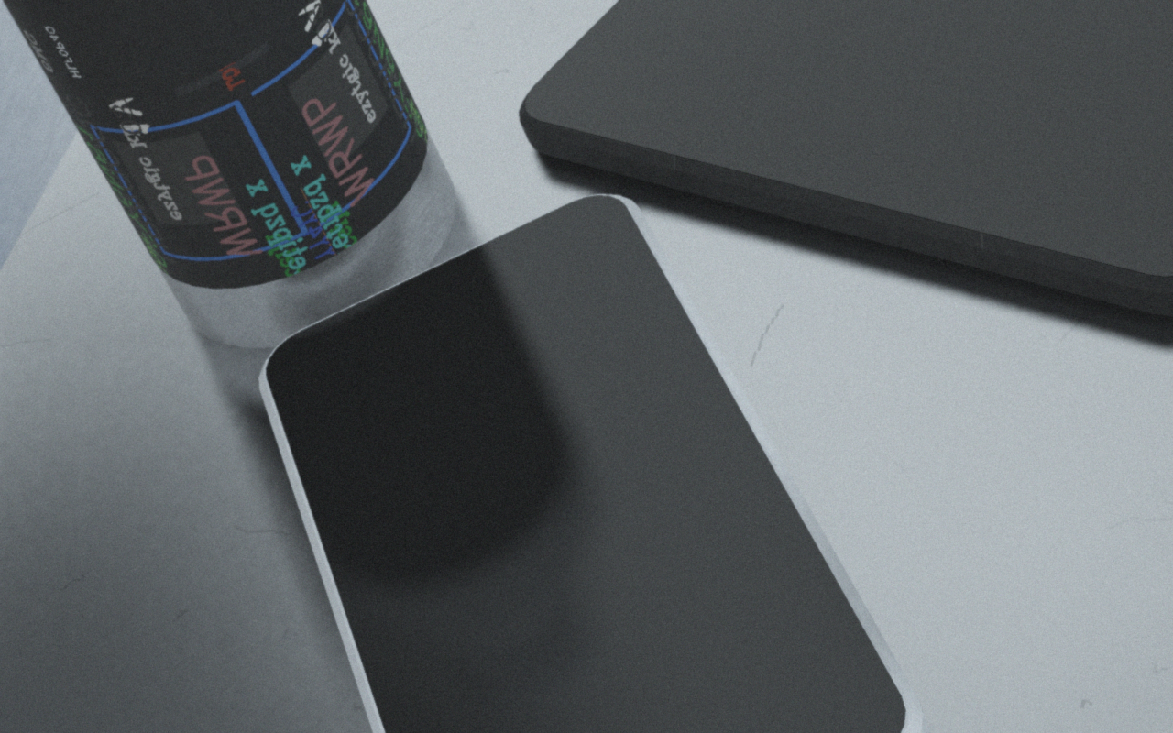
The distance from the camera to point (676, 424) is 450 mm.
The vector from point (612, 52) to point (85, 19) has a length of 110 mm.
distance from point (491, 321) to point (256, 180) is roughly 48 mm
